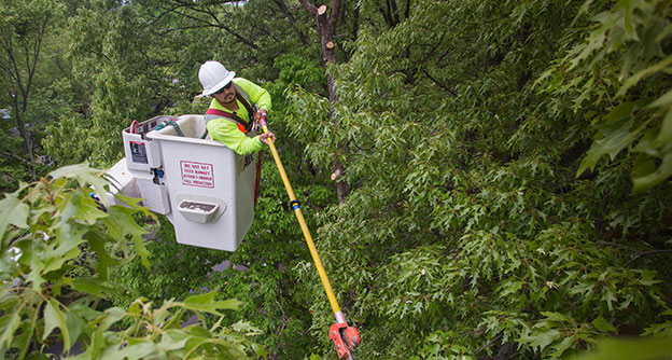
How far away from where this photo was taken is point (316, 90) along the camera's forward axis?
958 cm

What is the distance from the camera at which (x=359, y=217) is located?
4.53 m

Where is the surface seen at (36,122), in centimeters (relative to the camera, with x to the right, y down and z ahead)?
(-1155, -222, 1504)

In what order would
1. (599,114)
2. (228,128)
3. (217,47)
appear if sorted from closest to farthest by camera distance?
(599,114) < (228,128) < (217,47)

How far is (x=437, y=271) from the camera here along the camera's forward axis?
307cm

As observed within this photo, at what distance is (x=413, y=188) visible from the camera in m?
3.42

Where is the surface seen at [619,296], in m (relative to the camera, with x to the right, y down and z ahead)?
(1.74, 0.71, 2.39)

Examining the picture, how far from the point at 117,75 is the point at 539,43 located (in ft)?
26.3

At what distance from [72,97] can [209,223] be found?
15.6 m

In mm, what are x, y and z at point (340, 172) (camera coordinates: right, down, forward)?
(72, -103, 5773)

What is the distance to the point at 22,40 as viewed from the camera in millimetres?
14141

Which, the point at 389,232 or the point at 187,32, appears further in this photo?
the point at 187,32

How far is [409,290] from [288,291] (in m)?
5.64

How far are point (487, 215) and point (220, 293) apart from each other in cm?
515

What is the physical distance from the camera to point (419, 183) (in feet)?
11.0

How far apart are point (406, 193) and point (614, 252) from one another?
205cm

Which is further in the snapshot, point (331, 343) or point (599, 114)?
point (331, 343)

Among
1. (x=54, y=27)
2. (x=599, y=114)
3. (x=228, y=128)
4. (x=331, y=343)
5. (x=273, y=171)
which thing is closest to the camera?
(x=599, y=114)

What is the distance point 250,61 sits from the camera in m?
10.5

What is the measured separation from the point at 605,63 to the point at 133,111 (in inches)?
343

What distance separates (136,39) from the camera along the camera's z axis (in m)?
9.54

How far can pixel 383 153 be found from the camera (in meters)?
3.66

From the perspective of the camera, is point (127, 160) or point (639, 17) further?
point (127, 160)
